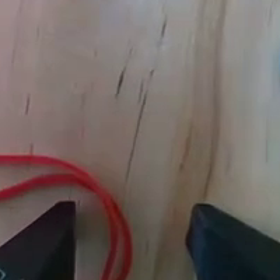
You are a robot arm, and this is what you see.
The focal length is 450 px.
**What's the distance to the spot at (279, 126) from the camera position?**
Approx. 4.0 in

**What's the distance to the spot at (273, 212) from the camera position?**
Approx. 4.0 in

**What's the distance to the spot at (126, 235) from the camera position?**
Approx. 4.0 in

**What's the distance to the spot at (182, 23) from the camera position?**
Approx. 4.0 in

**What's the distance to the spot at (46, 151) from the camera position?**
Approx. 3.9 in

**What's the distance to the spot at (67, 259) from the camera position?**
Approx. 3.4 in

